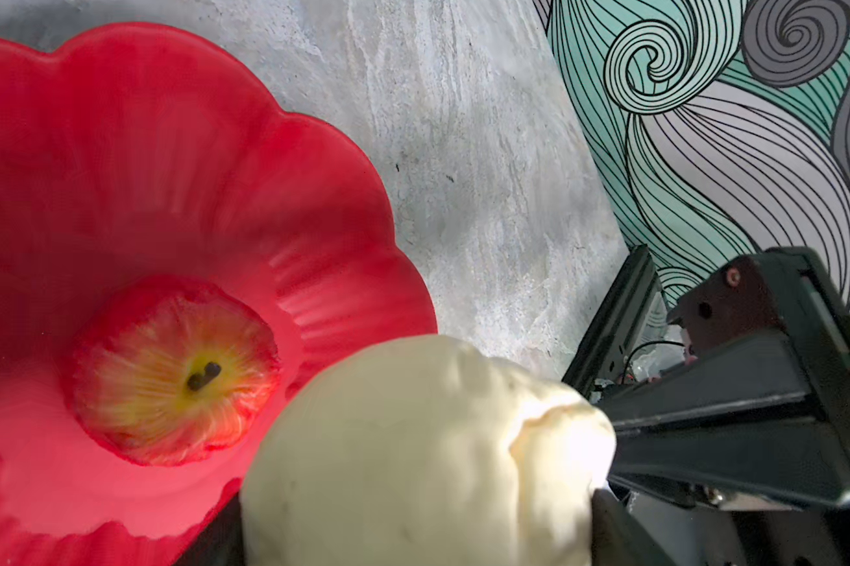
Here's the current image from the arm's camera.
What side-to-side motion aligns the claw with the red apple? Answer: 3.1 in left.
How far forward until the jaws are level with the red apple? Answer: Still 2.0 in.
